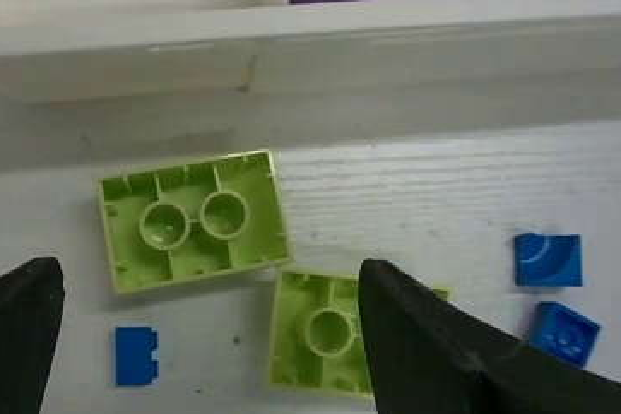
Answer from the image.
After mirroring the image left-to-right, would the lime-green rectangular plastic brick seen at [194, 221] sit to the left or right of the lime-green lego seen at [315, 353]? right
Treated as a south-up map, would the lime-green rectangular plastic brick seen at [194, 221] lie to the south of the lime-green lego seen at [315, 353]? yes
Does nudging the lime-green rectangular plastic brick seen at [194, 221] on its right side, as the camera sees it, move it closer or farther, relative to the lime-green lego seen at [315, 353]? farther
